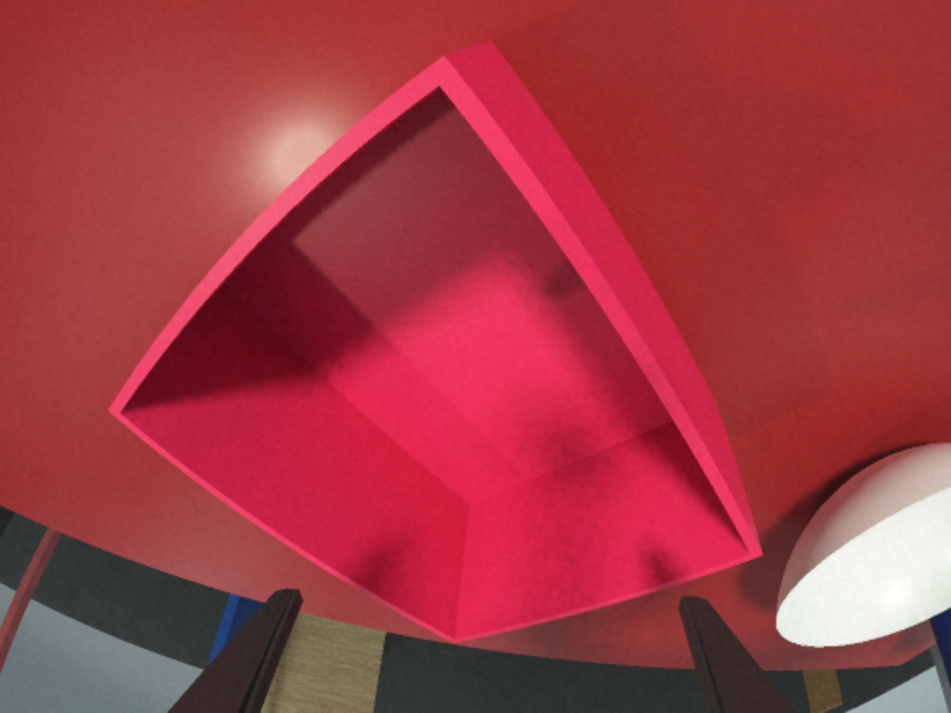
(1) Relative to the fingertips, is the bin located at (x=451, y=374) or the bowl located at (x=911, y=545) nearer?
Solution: the bin
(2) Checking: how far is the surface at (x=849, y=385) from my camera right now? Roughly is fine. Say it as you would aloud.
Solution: nine inches
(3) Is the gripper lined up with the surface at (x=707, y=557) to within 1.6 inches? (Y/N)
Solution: N
